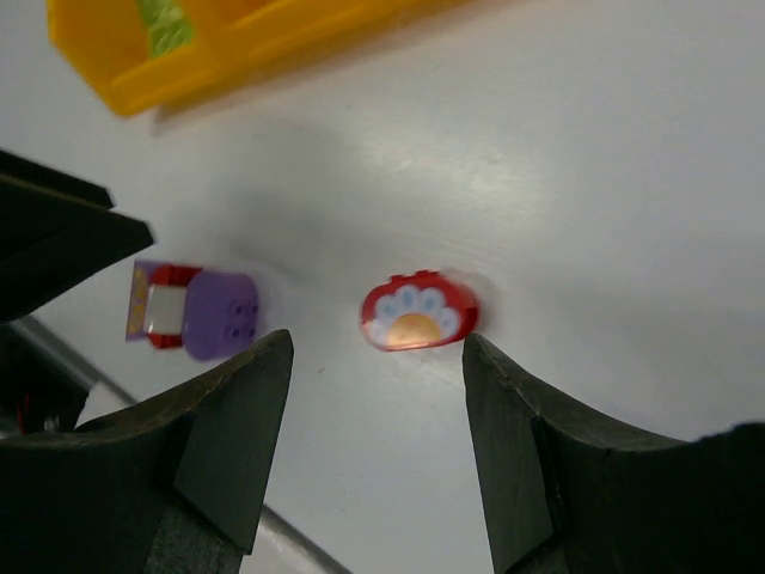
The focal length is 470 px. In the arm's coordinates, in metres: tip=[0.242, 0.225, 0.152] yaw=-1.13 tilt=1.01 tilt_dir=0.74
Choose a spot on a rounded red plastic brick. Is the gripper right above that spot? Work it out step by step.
Rounded red plastic brick: at (418, 313)
Where the gripper would land: (485, 331)
Gap right in the image ≈ -0.030 m
Gap up in the image ≈ 0.010 m
Image right, in the arm's axes = (cos(yaw), sin(yaw)) = (cos(-1.13), sin(-1.13)) = (0.427, -0.904)
Image up, in the arm's axes = (-sin(yaw), cos(yaw)) = (0.904, 0.427)
Move = gap right × image right + gap up × image up = -0.030 × (0.427, -0.904) + 0.010 × (0.904, 0.427) = (-0.004, 0.031) m
Target = tip + move = (0.242, 0.225) + (-0.004, 0.031) = (0.238, 0.256) m
Distance to move = √((-0.004)² + 0.031²) = 0.031 m
Lined up (within 0.02 m)? 0.031 ≥ 0.02, so no
